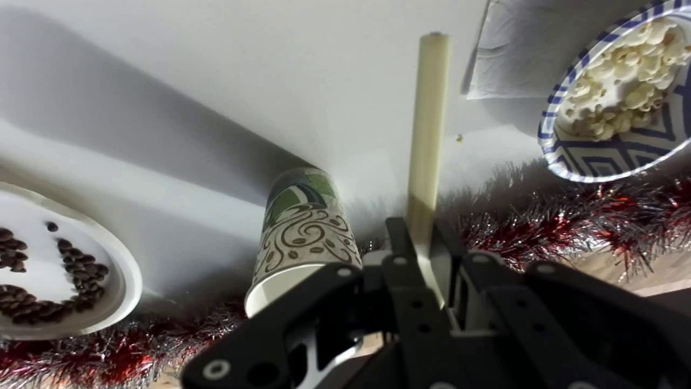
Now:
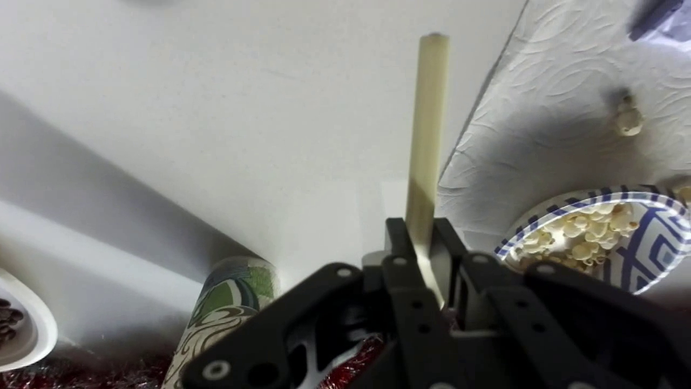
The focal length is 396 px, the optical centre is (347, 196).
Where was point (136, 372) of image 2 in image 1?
[218, 311]
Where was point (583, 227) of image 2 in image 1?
[634, 64]
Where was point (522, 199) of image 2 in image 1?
[566, 48]
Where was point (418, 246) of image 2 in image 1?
moved
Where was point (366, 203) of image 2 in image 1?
[409, 84]
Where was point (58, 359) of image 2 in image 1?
[145, 313]
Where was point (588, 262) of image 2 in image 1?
[645, 108]
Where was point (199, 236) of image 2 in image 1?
[254, 153]
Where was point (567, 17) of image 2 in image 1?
out of view
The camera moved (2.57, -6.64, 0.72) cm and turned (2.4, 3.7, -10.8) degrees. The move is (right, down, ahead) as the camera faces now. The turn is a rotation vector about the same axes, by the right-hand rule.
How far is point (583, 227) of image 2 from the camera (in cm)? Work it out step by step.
Match in image 1: (634, 64)
Lens distortion: small
Without the rotation = (634, 64) rotated by (-2.4, -3.7, 10.8) degrees = (611, 138)
Parallax in y = 138 - 227 = -89 px
Pixels from centre = 138 - 196 = -58 px
Depth = (focal length * move down - pixels from centre * move ahead) / parallax = (396 * (-6.64) - (-58) * 0.72) / (-89) = (-2629.44 - (-41.76)) / (-89) = -2587.68 / (-89) = 29.1 cm
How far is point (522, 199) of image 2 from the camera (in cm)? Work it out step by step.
Match in image 1: (566, 48)
Lens distortion: small
Without the rotation = (566, 48) rotated by (-2.4, -3.7, 10.8) degrees = (552, 110)
Parallax in y = 110 - 199 = -89 px
Pixels from centre = 110 - 196 = -86 px
Depth = (focal length * move down - pixels from centre * move ahead) / parallax = (396 * (-6.64) - (-86) * 0.72) / (-89) = (-2629.44 - (-61.92)) / (-89) = -2567.52 / (-89) = 28.8 cm
